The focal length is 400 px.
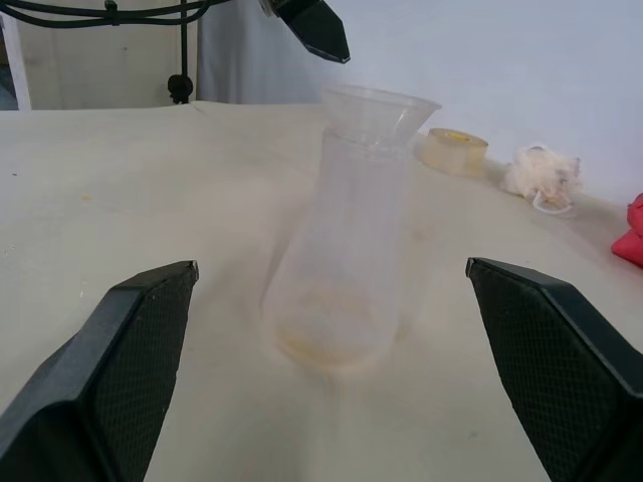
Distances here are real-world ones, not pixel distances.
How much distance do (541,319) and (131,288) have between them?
76 mm

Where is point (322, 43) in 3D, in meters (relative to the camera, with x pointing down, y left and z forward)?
(-0.137, -0.006, 0.271)

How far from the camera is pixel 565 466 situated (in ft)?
0.212

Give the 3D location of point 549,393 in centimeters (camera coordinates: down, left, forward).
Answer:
(2.7, -4.2, 6.9)

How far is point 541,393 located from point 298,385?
0.174 metres

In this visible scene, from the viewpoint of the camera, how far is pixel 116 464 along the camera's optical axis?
0.198 feet

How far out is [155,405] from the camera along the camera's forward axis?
7.2 centimetres

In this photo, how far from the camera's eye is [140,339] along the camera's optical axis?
68mm

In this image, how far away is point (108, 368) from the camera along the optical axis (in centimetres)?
5.9

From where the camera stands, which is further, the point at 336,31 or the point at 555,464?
the point at 336,31

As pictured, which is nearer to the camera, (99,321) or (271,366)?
(99,321)

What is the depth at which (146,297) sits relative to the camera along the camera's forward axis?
0.072 metres

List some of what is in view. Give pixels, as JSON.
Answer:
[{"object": "funnel", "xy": [381, 109]}, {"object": "bottle", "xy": [342, 281]}]

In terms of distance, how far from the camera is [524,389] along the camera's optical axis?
0.249ft

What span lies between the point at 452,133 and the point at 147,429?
0.721 metres

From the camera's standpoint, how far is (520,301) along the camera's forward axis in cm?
7.8

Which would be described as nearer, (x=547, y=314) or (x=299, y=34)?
(x=547, y=314)
